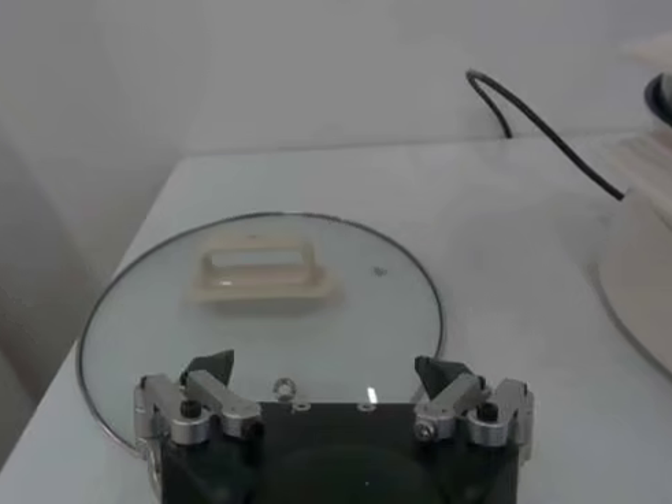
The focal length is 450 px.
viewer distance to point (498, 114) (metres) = 0.605
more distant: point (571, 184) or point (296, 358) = point (571, 184)
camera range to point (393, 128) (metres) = 0.609
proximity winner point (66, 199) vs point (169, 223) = point (169, 223)
